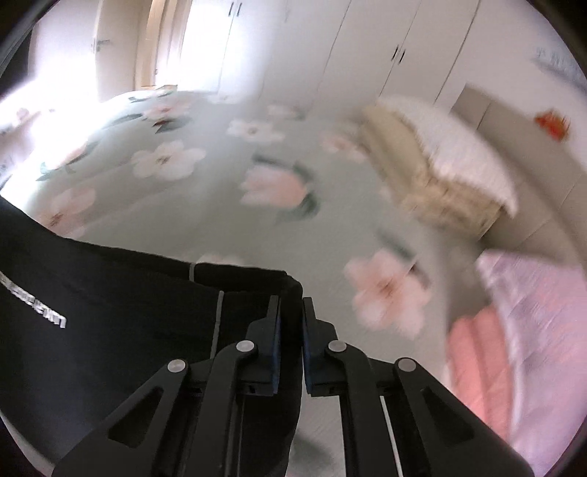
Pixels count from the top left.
Q1. How far is the spot at pixel [160, 108] from the spot at pixel [275, 103]?
(A) 1.085 metres
(B) 0.563 metres
A1. (B)

Q2. How distant is the spot at pixel [170, 205] from the spot at pixel [123, 137]?
(A) 0.695 metres
(B) 0.401 metres
A2. (B)

Q3. Which sits further from the lens, the spot at pixel [283, 66] or the spot at pixel [123, 137]?
(A) the spot at pixel [123, 137]
(B) the spot at pixel [283, 66]
A3. (B)

Q4. Estimate the camera's range to the spot at pixel [328, 104].
(A) 1.594 metres
(B) 3.850 metres
(C) 1.025 metres
(D) 2.477 metres
A4. (A)

Q5. Who is nearer to the camera, the spot at pixel [160, 108] or the spot at pixel [170, 205]?
(A) the spot at pixel [160, 108]
(B) the spot at pixel [170, 205]
A5. (B)

